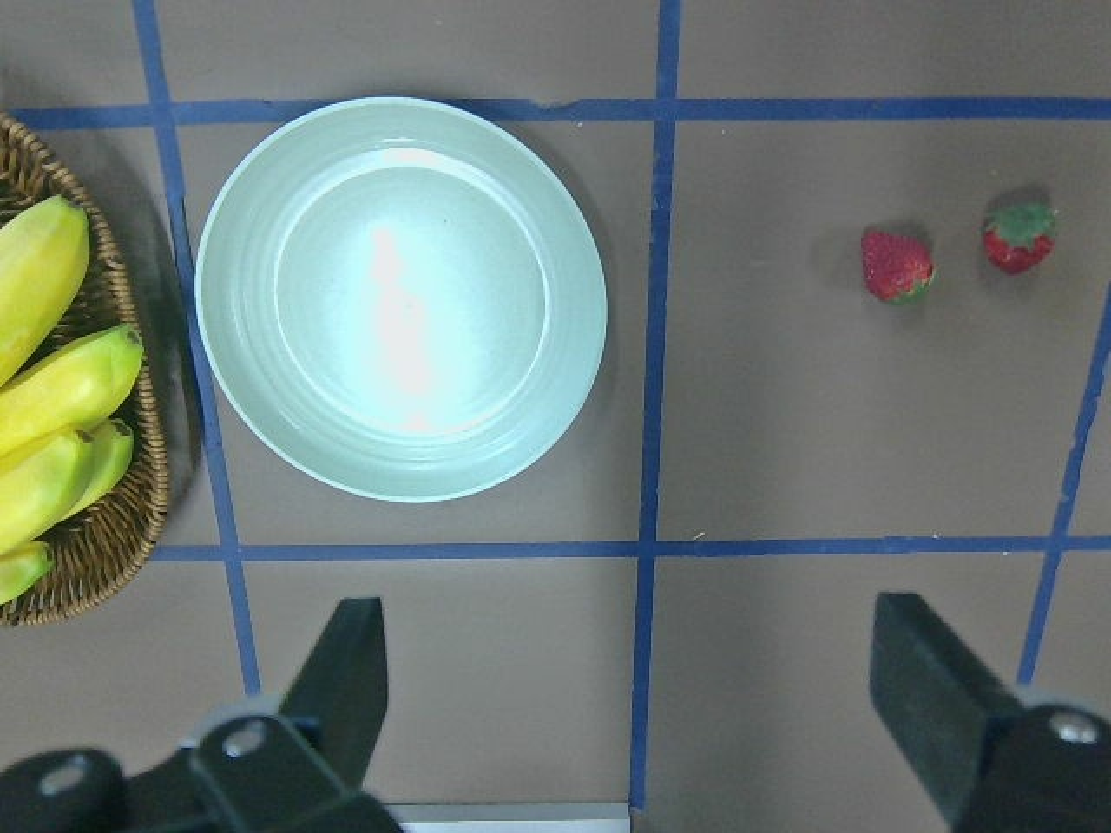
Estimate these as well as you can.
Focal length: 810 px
the pale mint plate @ (x=403, y=287) width estimate:
196 mm.
3D distance between the strawberry @ (x=896, y=261) and the pale mint plate @ (x=403, y=287):
240 mm.
the strawberry @ (x=896, y=261) range from camera:
388 mm.
range to the pale mint plate @ (x=403, y=287):
406 mm.
